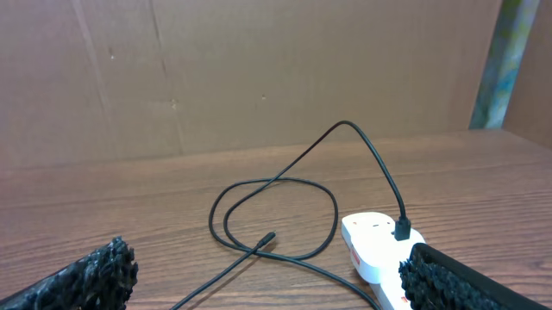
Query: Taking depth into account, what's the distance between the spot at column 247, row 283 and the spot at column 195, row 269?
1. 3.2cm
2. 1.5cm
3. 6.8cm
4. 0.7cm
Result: 3. 6.8cm
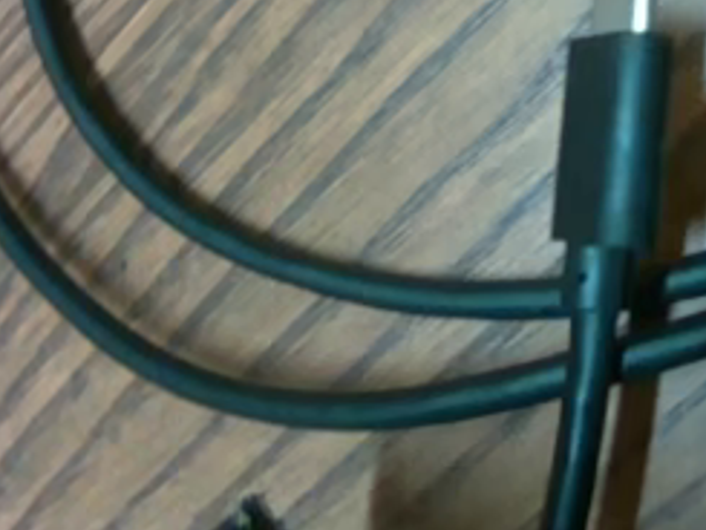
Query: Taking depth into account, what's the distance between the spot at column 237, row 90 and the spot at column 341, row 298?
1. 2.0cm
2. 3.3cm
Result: 2. 3.3cm
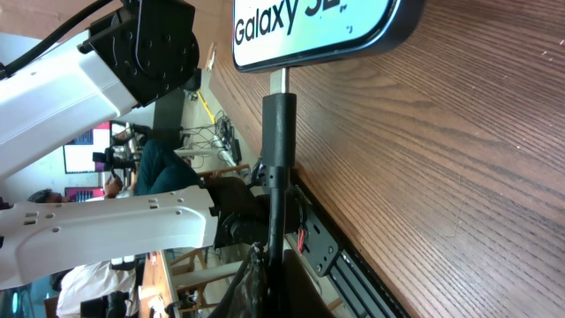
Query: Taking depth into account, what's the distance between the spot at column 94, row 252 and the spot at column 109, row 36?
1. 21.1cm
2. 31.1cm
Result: 1. 21.1cm
